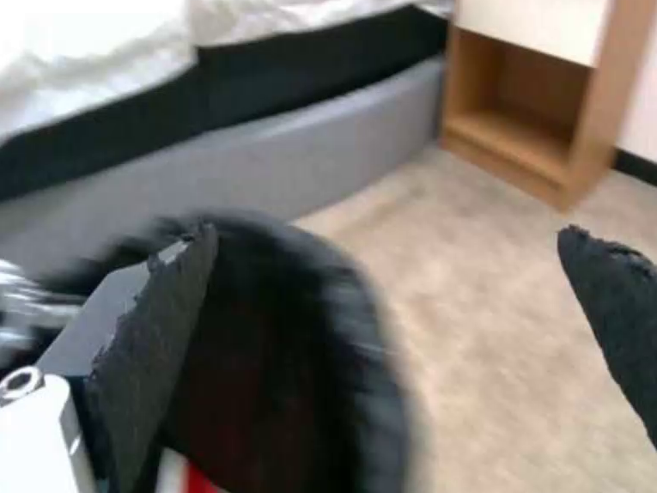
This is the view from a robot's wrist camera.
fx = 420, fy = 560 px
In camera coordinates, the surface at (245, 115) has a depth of 86.5cm.
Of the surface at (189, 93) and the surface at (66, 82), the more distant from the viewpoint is the surface at (189, 93).
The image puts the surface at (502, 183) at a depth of 110.5cm.
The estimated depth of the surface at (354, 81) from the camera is 100.6cm.
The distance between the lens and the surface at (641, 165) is 110.6cm.
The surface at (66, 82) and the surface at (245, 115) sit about 32.2cm from each other.
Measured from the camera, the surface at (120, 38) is 62.3cm away.
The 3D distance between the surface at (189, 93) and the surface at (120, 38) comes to 16.7cm.
